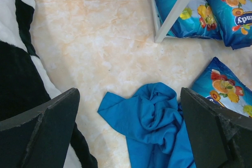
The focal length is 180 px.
[INFO] lateral correction for the teal cloth @ x=158, y=123: Right.
[INFO] side offset from the gripper to the loose blue bag @ x=232, y=94: Right 10 inches.
[INFO] camera range to the loose blue bag @ x=232, y=94: 17 inches.
[INFO] fingers to the teal cloth @ x=158, y=123 forward along the approach axis: 3 inches.
